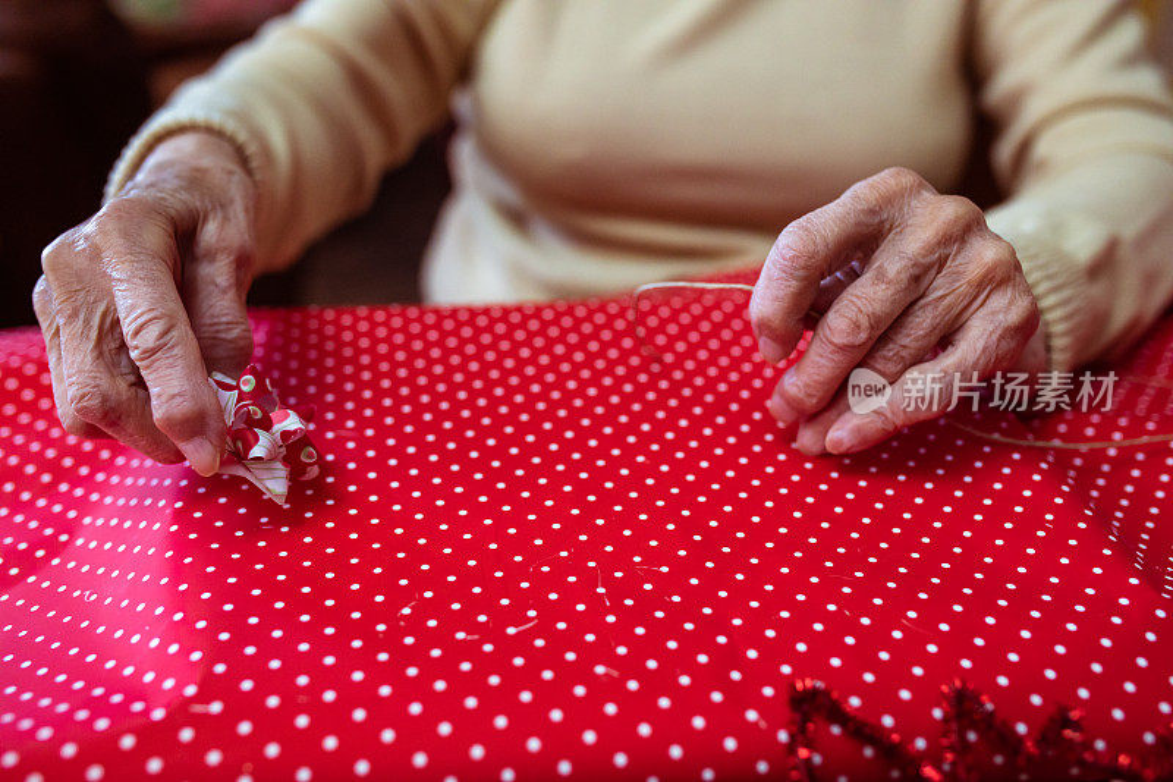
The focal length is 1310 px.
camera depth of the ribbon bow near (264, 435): 0.529 m
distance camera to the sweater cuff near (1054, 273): 0.603 m
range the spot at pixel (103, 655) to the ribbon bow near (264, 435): 0.104 m
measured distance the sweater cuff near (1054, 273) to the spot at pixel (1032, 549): 0.145 m
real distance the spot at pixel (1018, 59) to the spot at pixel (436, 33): 0.339 m
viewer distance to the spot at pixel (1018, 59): 0.726 m
